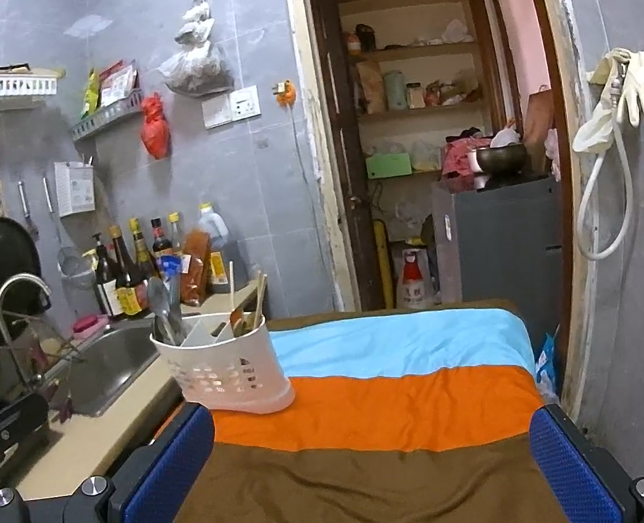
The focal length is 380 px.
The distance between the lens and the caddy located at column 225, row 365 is four hundred sixty-seven millimetres.
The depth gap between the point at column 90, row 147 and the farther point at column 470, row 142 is seven hundred twenty-two millimetres.
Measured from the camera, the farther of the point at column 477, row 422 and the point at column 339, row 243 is the point at column 339, row 243.
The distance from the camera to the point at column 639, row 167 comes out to six hundred ninety-two millimetres.
